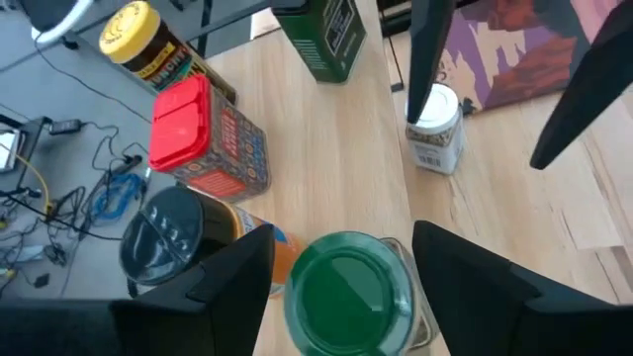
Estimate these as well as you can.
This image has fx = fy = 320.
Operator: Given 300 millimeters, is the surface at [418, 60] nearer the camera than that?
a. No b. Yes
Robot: b
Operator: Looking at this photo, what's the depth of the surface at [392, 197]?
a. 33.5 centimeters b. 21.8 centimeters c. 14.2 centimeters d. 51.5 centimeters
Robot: b
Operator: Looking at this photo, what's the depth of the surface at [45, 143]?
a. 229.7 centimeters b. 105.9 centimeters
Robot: a
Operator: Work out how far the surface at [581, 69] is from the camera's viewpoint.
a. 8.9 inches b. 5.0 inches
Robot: b
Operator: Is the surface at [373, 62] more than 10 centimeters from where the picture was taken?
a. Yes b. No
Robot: a
